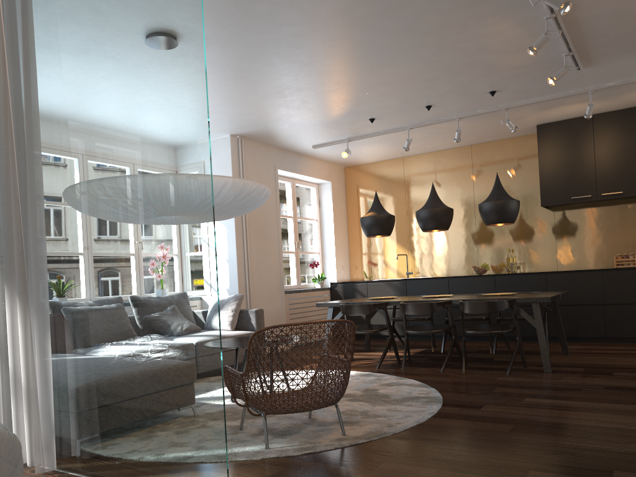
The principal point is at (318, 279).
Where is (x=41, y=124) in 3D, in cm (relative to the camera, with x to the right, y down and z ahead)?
(-147, -83, 293)

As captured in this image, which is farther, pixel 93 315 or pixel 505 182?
pixel 505 182

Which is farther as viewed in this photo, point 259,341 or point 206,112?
point 259,341

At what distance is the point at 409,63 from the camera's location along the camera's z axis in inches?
189

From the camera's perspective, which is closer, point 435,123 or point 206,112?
point 206,112

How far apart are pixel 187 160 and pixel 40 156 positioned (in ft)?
3.25

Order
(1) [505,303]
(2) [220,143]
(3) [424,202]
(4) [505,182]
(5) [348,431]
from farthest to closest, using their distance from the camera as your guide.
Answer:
(3) [424,202] → (4) [505,182] → (2) [220,143] → (1) [505,303] → (5) [348,431]

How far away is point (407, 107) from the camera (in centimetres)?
605

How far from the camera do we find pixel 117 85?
260cm

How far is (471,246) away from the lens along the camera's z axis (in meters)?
8.07

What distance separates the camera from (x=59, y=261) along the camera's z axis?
2.88 meters

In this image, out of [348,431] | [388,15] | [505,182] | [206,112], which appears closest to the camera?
[206,112]

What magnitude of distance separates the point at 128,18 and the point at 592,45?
3877mm

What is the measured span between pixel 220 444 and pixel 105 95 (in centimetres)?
173

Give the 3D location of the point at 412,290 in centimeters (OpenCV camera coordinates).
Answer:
(134, 15, 783)

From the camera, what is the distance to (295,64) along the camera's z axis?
4680mm

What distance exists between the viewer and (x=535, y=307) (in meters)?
5.05

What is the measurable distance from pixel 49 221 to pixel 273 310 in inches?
179

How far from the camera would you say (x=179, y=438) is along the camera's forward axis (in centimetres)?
244

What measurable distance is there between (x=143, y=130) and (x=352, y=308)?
3510 mm

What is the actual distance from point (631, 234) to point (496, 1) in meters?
4.42

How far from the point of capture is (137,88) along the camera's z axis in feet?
8.28

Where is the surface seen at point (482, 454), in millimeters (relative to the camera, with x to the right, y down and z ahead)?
(848, 901, 2825)
